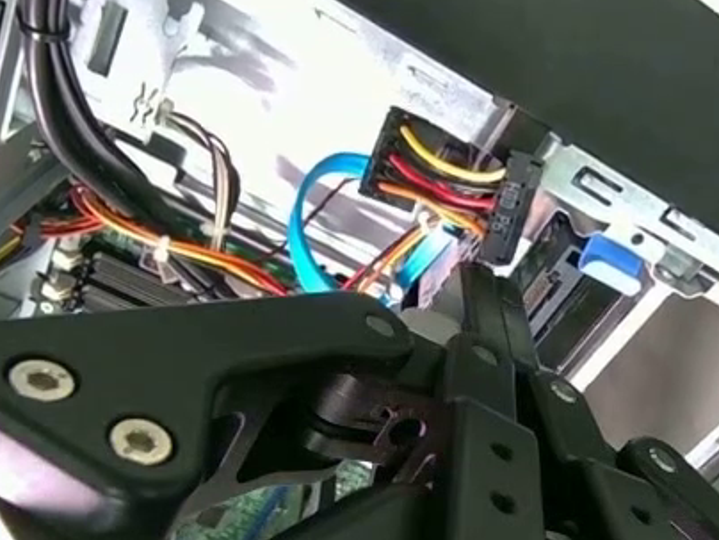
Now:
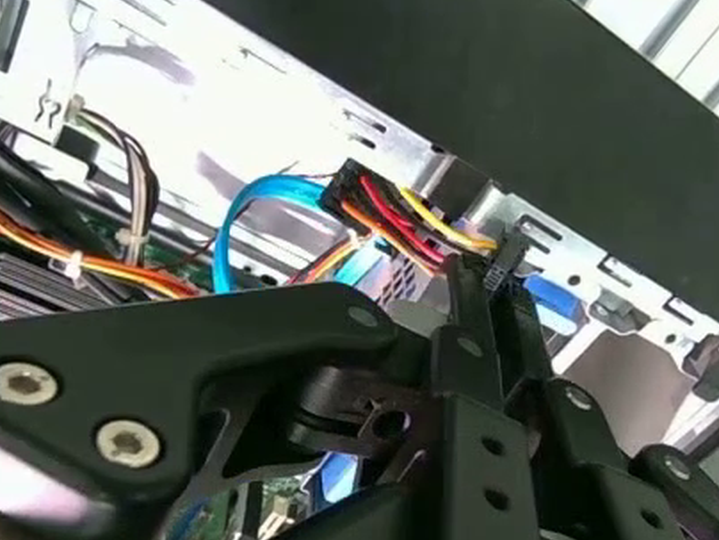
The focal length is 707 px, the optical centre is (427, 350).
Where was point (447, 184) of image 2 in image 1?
[509, 137]
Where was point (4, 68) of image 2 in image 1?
[104, 73]
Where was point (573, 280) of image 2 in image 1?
[636, 239]
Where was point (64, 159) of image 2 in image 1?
[155, 163]
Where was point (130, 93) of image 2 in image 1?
[215, 101]
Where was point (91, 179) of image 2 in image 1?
[179, 182]
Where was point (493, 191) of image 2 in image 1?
[553, 144]
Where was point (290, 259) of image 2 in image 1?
[360, 256]
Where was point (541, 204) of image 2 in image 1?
[601, 154]
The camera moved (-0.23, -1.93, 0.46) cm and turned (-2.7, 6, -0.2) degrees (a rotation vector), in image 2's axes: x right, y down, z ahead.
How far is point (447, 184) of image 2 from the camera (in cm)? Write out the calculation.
Match in image 1: (509, 137)
Lens distortion: small
Without the rotation = (509, 137) rotated by (2.7, -6, 0.2) degrees = (436, 102)
Shift in y = 102 - 184 = -82 px
Pixels from centre = 102 - 350 = -248 px
Depth = (focal length * move down - pixels from centre * move ahead) / shift = (707 * (-1.93) - (-248) * 0.46) / (-82) = (-1364.51 - (-114.08)) / (-82) = -1250.43 / (-82) = 15.2 cm
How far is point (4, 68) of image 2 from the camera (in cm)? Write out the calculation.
Match in image 1: (104, 73)
Lens distortion: small
Without the rotation = (104, 73) rotated by (2.7, -6, 0.2) degrees = (3, 15)
Shift in y = 15 - 68 = -53 px
Pixels from centre = 15 - 350 = -335 px
Depth = (focal length * move down - pixels from centre * move ahead) / shift = (707 * (-1.93) - (-335) * 0.46) / (-53) = (-1364.51 - (-154.1)) / (-53) = -1210.41 / (-53) = 22.8 cm
